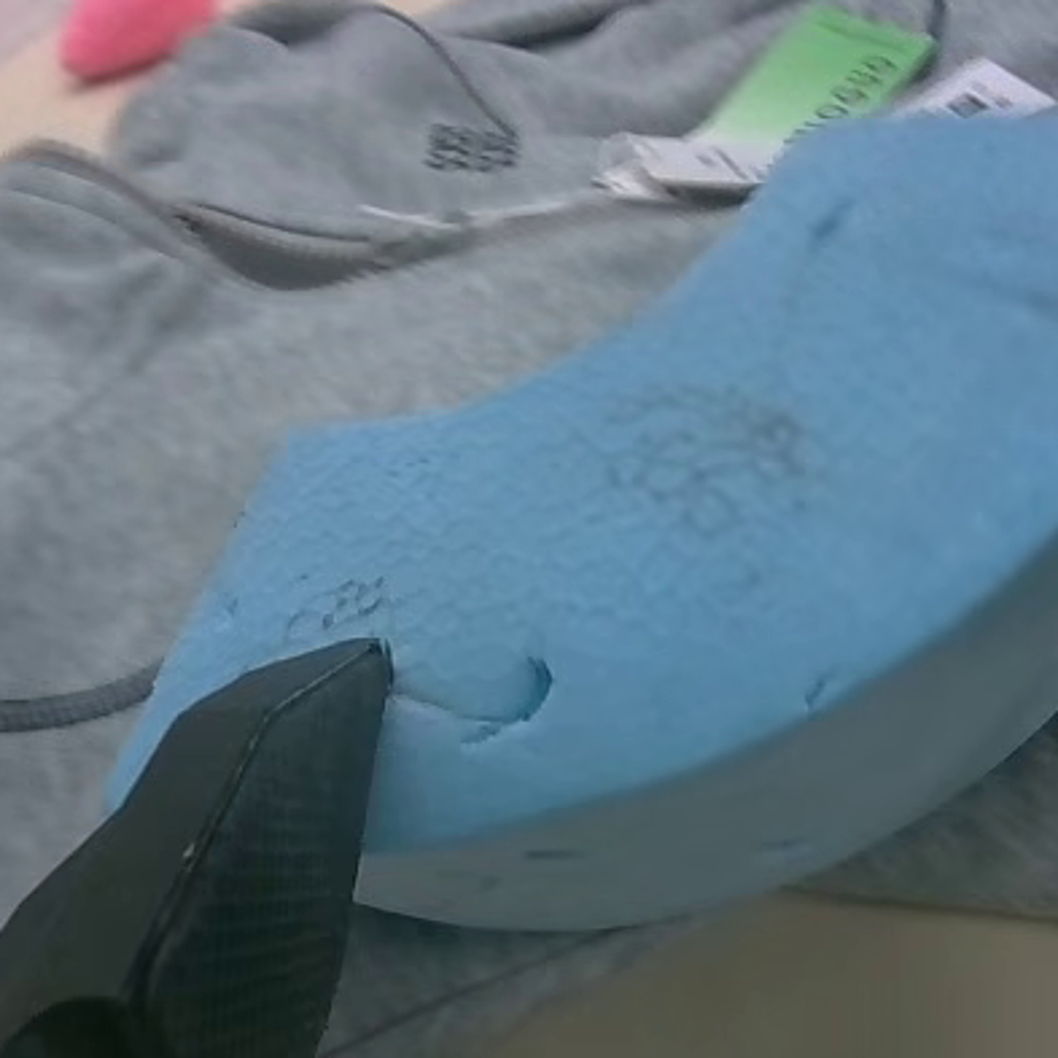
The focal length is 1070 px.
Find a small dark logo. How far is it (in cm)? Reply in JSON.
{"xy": [456, 146], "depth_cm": 27.0}
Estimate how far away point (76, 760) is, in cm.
14.6
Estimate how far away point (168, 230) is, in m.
0.23
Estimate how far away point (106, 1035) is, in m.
0.06
